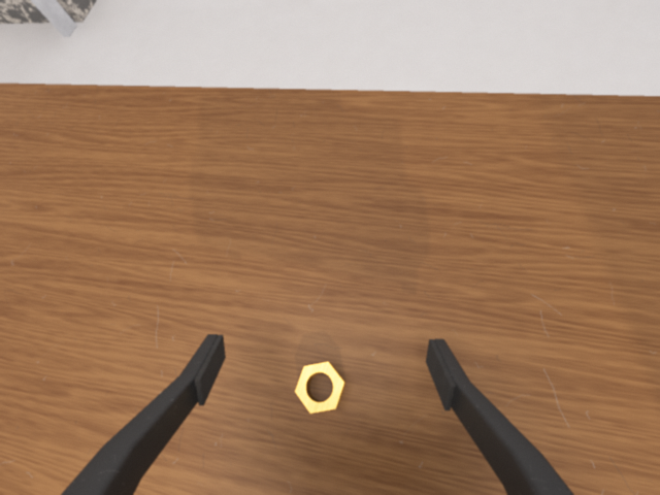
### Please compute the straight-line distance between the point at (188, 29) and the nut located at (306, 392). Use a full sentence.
Going straight from the point at (188, 29) to the nut located at (306, 392) covers 80.1 inches.

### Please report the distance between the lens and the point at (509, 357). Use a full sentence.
Along the camera's viewing axis, the point at (509, 357) is 7.7 inches out.

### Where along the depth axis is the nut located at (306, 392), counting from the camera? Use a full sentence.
The nut located at (306, 392) lies at roughly 7.6 inches from the camera.

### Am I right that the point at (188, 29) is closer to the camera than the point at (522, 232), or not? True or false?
False.

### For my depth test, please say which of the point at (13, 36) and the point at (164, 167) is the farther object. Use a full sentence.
Looking at the point at (13, 36) and the point at (164, 167), the one further back is the point at (13, 36).

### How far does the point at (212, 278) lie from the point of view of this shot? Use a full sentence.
The distance between the lens and the point at (212, 278) is 9.5 inches.

